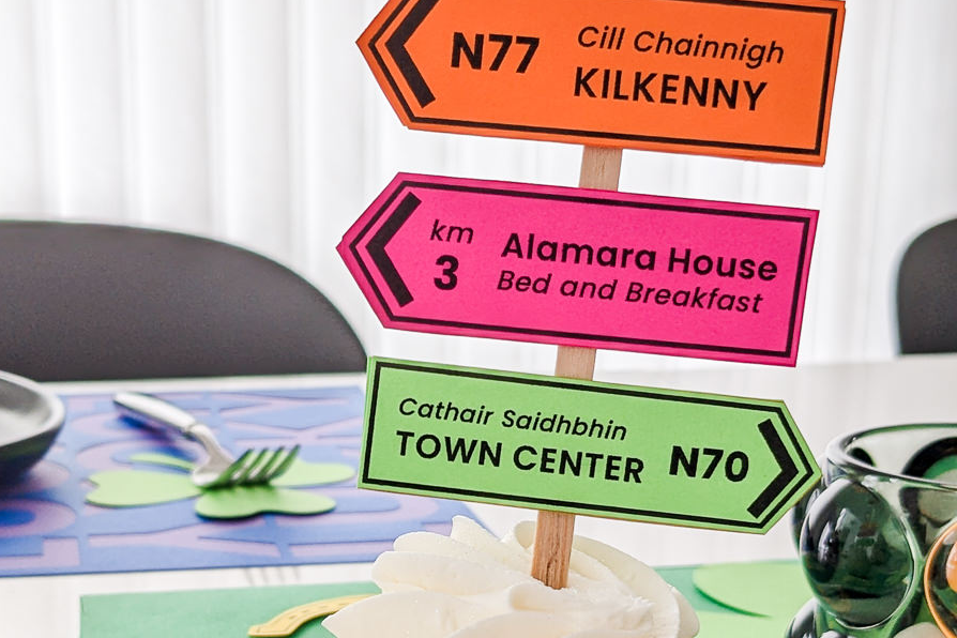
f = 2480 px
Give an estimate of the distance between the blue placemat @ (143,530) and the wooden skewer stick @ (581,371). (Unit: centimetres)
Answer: approximately 31.1cm
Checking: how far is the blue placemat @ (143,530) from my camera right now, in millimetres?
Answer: approximately 679mm
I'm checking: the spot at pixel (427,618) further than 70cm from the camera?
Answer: no
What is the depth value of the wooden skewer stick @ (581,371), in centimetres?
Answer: approximately 38.4cm
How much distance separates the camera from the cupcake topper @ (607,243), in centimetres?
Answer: approximately 37.6cm
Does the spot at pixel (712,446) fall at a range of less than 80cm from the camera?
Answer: yes
